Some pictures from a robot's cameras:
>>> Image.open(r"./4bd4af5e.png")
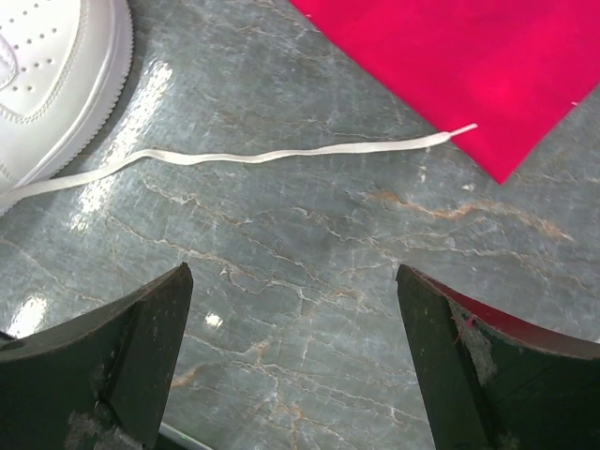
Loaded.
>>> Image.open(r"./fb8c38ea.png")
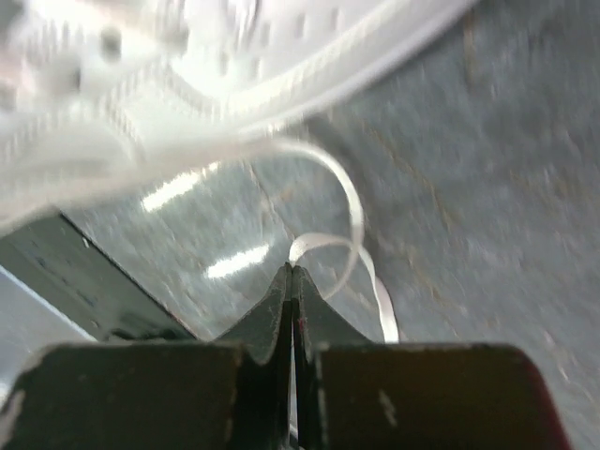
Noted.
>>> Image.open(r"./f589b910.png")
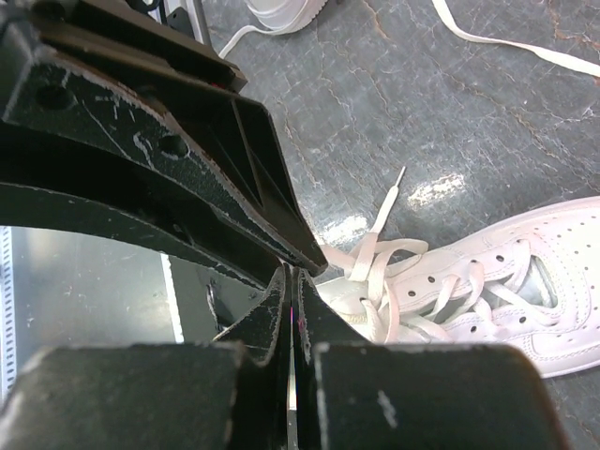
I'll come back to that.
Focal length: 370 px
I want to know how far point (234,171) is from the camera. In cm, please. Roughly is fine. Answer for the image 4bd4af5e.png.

approx. 28 centimeters

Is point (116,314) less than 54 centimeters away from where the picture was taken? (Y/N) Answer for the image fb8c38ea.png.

Y

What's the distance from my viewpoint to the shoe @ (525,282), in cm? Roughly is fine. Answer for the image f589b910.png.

approx. 19 centimeters

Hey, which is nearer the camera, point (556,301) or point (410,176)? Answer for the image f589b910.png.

point (556,301)

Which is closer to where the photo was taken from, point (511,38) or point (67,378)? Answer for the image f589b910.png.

point (67,378)

